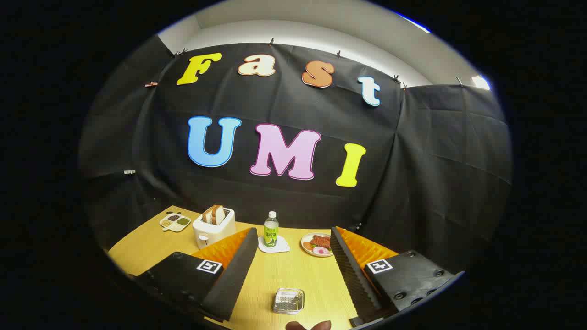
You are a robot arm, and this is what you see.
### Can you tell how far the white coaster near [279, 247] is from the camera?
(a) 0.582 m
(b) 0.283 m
(a) 0.582 m

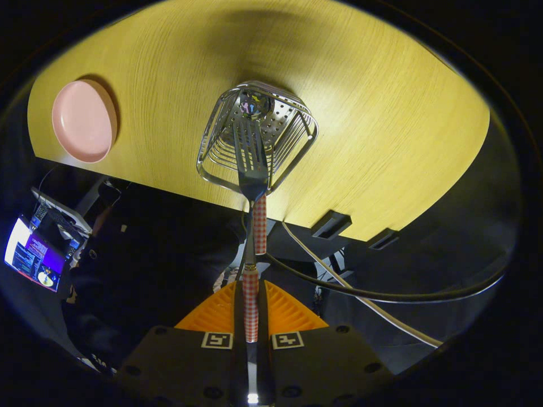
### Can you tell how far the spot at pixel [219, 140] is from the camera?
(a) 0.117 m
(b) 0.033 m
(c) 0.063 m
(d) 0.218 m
(d) 0.218 m

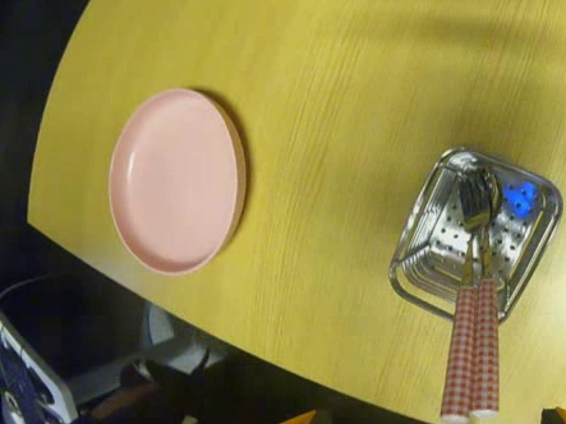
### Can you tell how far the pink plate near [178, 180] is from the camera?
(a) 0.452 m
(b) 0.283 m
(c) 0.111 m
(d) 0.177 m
(a) 0.452 m

